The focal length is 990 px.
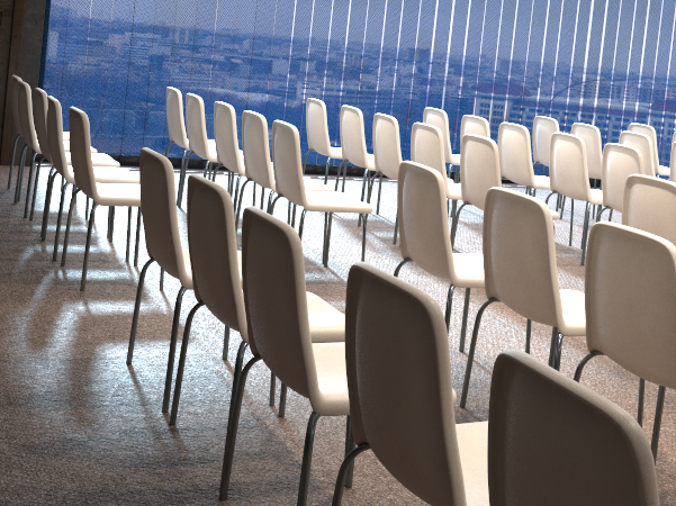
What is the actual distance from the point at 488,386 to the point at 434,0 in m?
6.86

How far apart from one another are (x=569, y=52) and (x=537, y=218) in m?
8.25

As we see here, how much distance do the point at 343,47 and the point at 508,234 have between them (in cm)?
675

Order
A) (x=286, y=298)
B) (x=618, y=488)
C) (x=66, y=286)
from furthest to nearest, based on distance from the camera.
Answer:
(x=66, y=286) → (x=286, y=298) → (x=618, y=488)

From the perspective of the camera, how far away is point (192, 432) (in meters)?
3.48

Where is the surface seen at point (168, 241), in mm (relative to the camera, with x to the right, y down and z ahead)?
(-615, -43, 3584)

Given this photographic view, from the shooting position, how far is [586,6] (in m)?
11.2

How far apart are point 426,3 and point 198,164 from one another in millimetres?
2995

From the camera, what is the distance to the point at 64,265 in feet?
17.9

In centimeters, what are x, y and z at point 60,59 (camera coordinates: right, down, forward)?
(-257, -177, 884)

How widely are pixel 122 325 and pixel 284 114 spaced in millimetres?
5819

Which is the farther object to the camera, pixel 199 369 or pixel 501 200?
pixel 199 369

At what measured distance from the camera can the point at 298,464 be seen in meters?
3.33

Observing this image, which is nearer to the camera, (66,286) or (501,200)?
(501,200)

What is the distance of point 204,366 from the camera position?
413 centimetres

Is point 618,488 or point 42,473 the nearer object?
point 618,488

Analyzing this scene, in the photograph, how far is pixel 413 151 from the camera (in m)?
6.82

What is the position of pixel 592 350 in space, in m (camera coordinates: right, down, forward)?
(0.83, 0.31, 3.37)

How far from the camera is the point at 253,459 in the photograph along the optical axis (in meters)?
3.33

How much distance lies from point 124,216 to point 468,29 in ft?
16.8

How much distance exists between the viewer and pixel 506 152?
773 centimetres

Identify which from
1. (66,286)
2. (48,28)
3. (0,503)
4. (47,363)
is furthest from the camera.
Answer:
(48,28)

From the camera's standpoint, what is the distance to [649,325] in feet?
9.93
